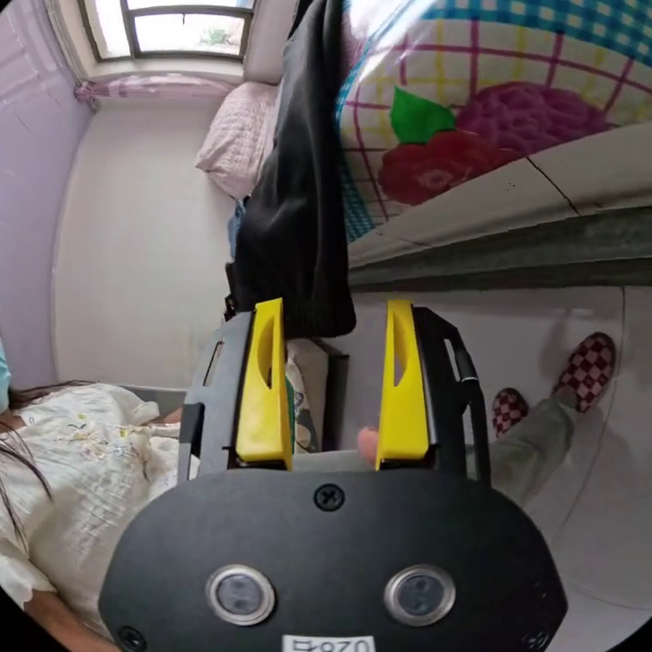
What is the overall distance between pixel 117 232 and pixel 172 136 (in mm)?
1074

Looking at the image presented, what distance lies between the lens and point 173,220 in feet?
6.561

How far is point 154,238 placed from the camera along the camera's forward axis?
1976 mm

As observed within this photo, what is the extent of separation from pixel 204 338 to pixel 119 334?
0.892 m

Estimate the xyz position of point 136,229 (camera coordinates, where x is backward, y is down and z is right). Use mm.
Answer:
(-1898, -862, -1800)

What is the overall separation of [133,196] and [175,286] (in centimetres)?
99.5

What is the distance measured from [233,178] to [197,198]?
0.455 m

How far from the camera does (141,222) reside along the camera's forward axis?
190.2 centimetres

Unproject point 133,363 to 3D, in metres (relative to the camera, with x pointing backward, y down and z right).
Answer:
(-2.123, 0.401, -1.924)

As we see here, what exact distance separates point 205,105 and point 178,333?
2.302 metres

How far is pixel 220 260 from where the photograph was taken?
221.4cm

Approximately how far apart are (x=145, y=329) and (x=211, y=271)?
863mm

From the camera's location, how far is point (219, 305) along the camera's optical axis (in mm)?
2287

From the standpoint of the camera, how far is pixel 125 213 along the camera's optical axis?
1.830 metres

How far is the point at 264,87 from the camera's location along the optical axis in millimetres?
1629

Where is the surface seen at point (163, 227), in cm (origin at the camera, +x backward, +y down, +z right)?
(-198.4, -88.1, -152.3)

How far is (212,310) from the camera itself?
2286mm

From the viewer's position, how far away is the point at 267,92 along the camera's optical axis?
1647 millimetres
